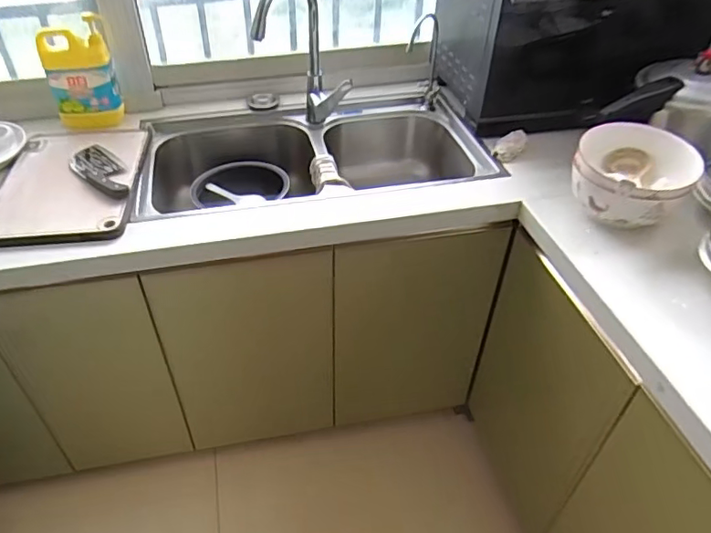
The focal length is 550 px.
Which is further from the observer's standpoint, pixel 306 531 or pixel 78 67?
pixel 306 531

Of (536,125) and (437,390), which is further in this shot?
(437,390)

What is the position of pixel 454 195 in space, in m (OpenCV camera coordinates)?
(0.211, -0.153, 1.197)

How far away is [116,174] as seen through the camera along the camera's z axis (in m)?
1.094

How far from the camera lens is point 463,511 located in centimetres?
154.5

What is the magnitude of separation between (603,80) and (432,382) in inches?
37.31

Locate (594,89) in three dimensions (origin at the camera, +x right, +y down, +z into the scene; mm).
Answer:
(609, -452, 1442)

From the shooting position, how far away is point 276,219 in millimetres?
1235

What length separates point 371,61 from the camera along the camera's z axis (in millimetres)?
1631

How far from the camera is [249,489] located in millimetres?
1485

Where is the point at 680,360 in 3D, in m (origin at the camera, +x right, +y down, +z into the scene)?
(0.463, 0.134, 0.814)

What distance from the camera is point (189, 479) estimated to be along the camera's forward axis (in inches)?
59.67

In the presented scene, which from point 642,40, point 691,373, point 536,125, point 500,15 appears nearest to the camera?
point 691,373

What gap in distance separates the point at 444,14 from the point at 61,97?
93.2 cm

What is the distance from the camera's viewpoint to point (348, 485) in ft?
5.101

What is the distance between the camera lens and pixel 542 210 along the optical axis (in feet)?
3.519

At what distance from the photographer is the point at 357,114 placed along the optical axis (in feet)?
4.674

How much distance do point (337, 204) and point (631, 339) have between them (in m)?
0.646

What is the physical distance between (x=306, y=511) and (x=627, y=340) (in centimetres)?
99.5

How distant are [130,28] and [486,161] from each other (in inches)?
34.42

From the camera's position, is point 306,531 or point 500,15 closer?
point 500,15

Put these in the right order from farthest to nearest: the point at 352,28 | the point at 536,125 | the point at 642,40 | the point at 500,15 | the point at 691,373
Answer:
the point at 352,28 → the point at 642,40 → the point at 536,125 → the point at 500,15 → the point at 691,373

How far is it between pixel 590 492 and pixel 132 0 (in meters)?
1.412
